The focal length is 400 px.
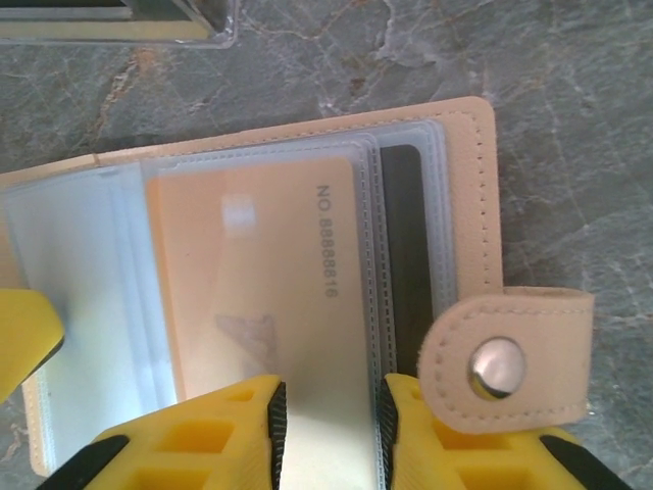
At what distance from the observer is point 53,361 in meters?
0.13

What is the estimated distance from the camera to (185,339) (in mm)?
107

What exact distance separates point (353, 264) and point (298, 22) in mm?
58

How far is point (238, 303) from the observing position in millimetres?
100

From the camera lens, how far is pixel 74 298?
0.12 metres

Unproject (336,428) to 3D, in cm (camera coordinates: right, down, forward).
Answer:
(0.1, 4.6, 9.7)

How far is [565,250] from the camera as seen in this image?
3.30 inches

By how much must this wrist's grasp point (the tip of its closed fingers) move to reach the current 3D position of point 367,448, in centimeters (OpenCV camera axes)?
(0.9, 1.5, 0.3)

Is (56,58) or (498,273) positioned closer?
(498,273)

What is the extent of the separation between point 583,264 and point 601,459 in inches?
1.78

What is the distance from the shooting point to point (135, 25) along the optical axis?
0.10 meters

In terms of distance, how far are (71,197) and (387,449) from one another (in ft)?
0.35

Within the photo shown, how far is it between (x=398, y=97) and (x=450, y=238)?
3.3cm

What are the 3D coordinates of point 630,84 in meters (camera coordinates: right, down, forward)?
(0.057, -0.030, 0.076)

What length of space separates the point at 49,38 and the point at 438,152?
4.46 inches

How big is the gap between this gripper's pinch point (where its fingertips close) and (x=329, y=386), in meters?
0.003

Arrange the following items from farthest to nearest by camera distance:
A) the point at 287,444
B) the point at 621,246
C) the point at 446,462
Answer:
the point at 287,444, the point at 621,246, the point at 446,462

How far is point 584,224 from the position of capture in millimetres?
82

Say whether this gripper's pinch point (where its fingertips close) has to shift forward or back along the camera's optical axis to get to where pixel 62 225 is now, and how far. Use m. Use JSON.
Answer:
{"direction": "forward", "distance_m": 0.023}

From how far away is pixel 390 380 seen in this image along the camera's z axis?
8.5 cm

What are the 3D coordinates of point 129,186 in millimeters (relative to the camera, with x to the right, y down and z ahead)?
(-54, -15, 107)

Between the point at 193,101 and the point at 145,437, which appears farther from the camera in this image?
the point at 193,101

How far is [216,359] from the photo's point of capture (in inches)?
4.10

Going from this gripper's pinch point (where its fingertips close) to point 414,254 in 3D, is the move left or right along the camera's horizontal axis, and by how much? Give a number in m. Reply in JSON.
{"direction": "right", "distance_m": 0.018}

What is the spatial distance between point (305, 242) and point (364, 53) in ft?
0.15

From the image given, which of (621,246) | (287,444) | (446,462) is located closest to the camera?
(446,462)

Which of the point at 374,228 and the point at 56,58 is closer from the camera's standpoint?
the point at 374,228
